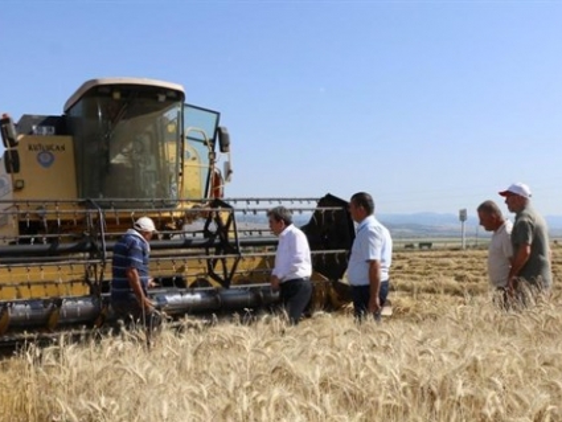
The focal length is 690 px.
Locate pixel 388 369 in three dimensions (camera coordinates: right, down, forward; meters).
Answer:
(0.52, 0.77, 3.34)

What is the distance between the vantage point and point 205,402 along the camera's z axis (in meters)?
3.03

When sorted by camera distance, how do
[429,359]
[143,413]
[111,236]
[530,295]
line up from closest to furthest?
[143,413] < [429,359] < [530,295] < [111,236]

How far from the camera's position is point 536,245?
5726mm

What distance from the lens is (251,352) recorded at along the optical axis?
3.97m

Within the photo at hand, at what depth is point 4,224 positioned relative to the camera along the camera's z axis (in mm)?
9565

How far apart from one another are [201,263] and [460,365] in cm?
567

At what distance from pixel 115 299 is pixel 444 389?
330 cm

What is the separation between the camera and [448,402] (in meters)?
3.03

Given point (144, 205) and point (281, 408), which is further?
point (144, 205)

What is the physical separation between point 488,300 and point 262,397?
334cm

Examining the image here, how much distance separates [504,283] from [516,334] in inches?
52.6

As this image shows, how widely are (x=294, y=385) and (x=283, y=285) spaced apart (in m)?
2.75

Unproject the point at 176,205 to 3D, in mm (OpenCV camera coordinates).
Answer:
(-1390, -70, 9274)

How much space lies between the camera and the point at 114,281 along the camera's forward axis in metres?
5.70

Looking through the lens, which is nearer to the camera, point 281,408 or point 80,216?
point 281,408

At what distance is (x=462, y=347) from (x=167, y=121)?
6470 mm

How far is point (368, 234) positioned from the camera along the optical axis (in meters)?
5.55

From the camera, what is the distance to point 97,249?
7.36 m

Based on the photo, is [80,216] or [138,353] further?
[80,216]

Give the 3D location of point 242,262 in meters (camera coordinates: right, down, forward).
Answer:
(-0.48, 0.65, 8.72)

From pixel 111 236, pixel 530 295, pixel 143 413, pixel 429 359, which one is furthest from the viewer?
pixel 111 236

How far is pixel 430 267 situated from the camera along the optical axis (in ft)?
73.8
